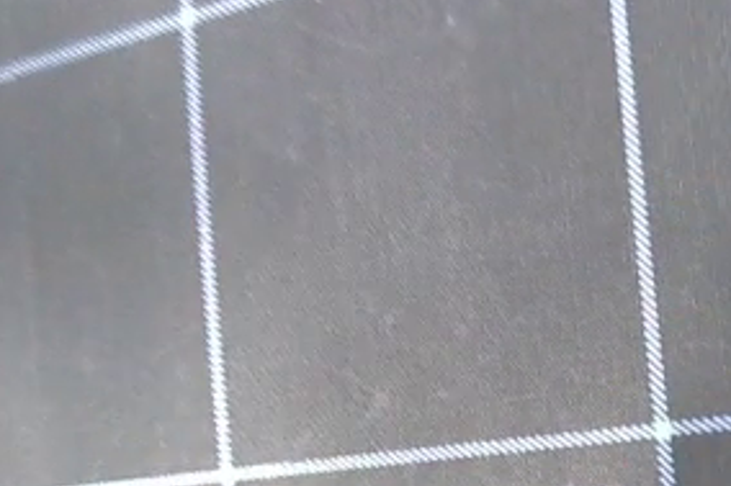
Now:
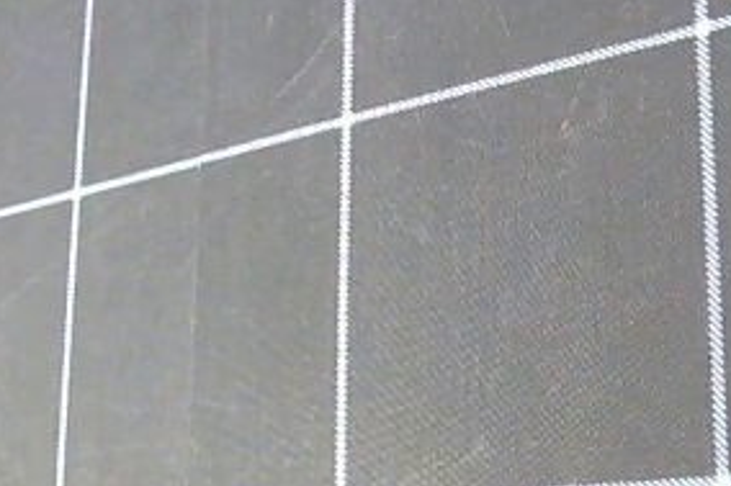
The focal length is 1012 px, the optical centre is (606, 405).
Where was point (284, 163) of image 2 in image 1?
[116, 72]
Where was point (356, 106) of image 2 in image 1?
[197, 0]
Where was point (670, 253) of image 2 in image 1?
[586, 169]
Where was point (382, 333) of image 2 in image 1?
[255, 273]
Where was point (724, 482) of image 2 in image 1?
[663, 430]
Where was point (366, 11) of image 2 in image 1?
out of view
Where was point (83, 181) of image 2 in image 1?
out of view
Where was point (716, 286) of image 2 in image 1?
[642, 207]
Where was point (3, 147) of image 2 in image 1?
out of view
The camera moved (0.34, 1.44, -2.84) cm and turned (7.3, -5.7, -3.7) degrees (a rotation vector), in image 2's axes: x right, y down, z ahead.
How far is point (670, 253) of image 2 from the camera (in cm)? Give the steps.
Match in image 1: (586, 169)
Lens distortion: small
Corrected for the turn = (586, 169) rotated by (-7.3, 5.7, 3.7) degrees = (697, 304)
Shift in y = 304 - 253 = 51 px
Pixels from centre = 304 - 405 = -101 px
Depth = (focal length × move down - pixels from centre × move ahead) / shift = (1012 × 1.44 - (-101) × (-2.84)) / 51 = (1457.28 - 286.84) / 51 = 1170.44 / 51 = 22.9 cm
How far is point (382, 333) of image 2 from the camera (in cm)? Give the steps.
Match in image 1: (255, 273)
Lens distortion: small
Corrected for the turn = (255, 273) rotated by (-7.3, 5.7, 3.7) degrees = (372, 386)
Shift in y = 386 - 333 = 53 px
Pixels from centre = 386 - 405 = -19 px
Depth = (focal length × move down - pixels from centre × move ahead) / shift = (1012 × 1.44 - (-19) × (-2.84)) / 53 = (1457.28 - 53.96) / 53 = 1403.32 / 53 = 26.5 cm
